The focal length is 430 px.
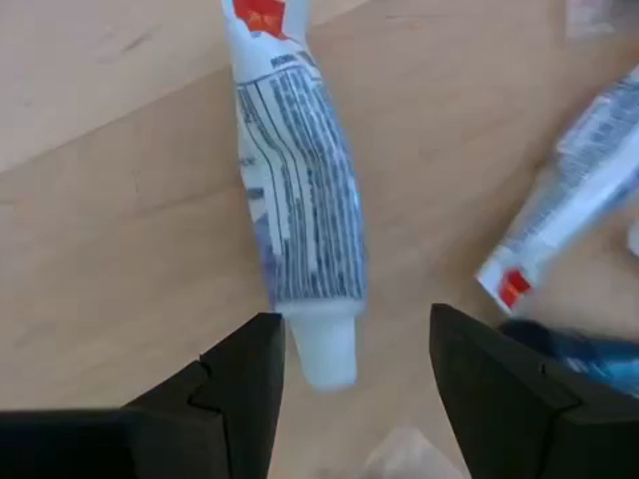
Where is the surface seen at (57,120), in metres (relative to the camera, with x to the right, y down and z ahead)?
(-0.066, -0.030, 0.107)

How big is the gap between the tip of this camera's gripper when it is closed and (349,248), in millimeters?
18

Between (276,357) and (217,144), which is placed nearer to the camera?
(276,357)

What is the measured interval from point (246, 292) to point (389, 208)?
49mm

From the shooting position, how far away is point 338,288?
110 millimetres

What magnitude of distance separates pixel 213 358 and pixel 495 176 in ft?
0.339

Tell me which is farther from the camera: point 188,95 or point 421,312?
point 421,312

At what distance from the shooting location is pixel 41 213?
110 mm

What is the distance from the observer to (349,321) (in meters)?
0.115

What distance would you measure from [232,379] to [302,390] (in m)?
0.074

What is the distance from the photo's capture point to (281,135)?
0.097 meters

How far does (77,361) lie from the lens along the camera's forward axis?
12.0 centimetres

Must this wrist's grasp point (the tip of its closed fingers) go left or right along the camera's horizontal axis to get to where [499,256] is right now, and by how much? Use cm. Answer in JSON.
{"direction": "right", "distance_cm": 4.0}

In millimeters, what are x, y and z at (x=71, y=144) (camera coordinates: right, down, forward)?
(-63, -24, 109)

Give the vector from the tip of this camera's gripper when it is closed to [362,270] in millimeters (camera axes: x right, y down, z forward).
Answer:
(2, -12, 1)

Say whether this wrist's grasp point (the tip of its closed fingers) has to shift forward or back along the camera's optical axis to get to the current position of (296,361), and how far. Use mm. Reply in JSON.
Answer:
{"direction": "forward", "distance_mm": 24}

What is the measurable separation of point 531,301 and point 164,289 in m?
0.119

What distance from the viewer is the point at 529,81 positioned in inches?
5.16

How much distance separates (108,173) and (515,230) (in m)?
0.110

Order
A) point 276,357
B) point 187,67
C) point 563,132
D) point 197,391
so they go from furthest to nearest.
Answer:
point 563,132 > point 187,67 > point 276,357 > point 197,391

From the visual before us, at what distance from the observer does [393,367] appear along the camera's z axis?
14.1cm

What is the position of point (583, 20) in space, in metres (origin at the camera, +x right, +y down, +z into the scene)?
(0.080, -0.066, 0.131)

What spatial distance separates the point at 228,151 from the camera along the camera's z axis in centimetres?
11.7

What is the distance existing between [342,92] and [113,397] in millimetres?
109

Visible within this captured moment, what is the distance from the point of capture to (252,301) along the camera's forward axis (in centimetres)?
12.7

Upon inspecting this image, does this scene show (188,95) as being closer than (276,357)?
No

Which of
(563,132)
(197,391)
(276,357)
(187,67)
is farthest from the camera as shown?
(563,132)
